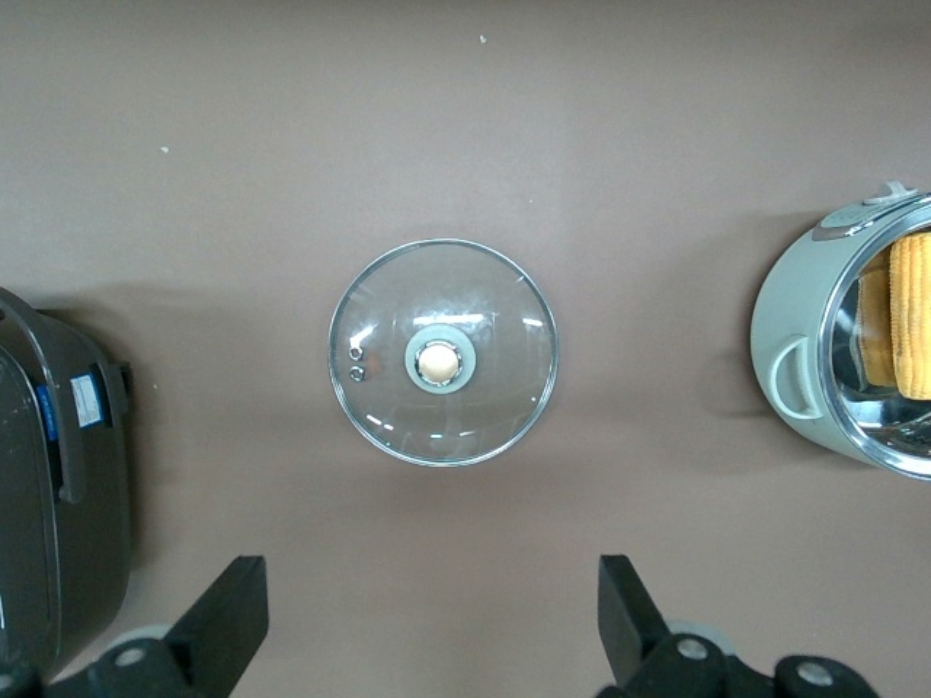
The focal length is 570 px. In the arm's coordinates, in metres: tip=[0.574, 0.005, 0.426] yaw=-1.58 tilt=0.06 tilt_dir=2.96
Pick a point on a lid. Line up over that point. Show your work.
Lid: at (441, 355)
Where the gripper would land: (463, 359)
Gap right in the picture ≈ -0.021 m
Gap up in the picture ≈ 0.007 m
Picture right, in the arm's axes = (cos(yaw), sin(yaw)) = (cos(-1.58), sin(-1.58)) = (-0.009, -1.000)
Picture up, in the arm's axes = (-sin(yaw), cos(yaw)) = (1.000, -0.009)
Move = gap right * picture right + gap up * picture up = -0.021 * (-0.009, -1.000) + 0.007 * (1.000, -0.009) = (0.007, 0.021) m
Target = tip + move = (0.574, 0.005) + (0.007, 0.021) = (0.581, 0.026) m
Distance to move = sqrt(0.007^2 + 0.021^2) = 0.022 m
Lined up to begin with (within 0.02 m)? 0.022 >= 0.02, so no
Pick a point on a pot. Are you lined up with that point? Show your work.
Pot: at (792, 333)
Where the gripper would land: (463, 359)
Gap right in the picture ≈ 0.290 m
Gap up in the picture ≈ 0.027 m
Picture right, in the arm's axes = (cos(yaw), sin(yaw)) = (cos(-1.58), sin(-1.58)) = (-0.009, -1.000)
Picture up, in the arm's axes = (-sin(yaw), cos(yaw)) = (1.000, -0.009)
Move = gap right * picture right + gap up * picture up = 0.290 * (-0.009, -1.000) + 0.027 * (1.000, -0.009) = (0.024, -0.290) m
Target = tip + move = (0.574, 0.005) + (0.024, -0.290) = (0.598, -0.285) m
Distance to move = sqrt(0.024^2 + (-0.290)^2) = 0.291 m
Lined up (within 0.02 m)? 0.291 >= 0.02, so no
